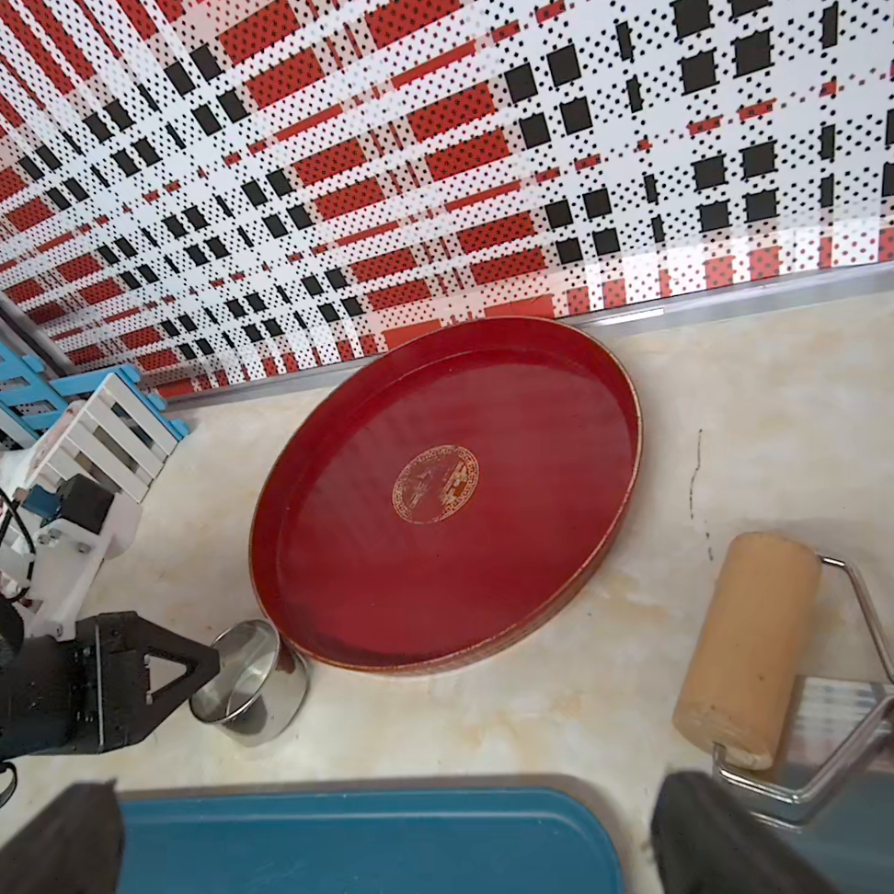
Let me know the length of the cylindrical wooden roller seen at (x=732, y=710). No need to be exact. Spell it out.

four inches

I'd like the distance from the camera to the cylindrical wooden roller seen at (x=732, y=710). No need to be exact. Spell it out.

ten inches

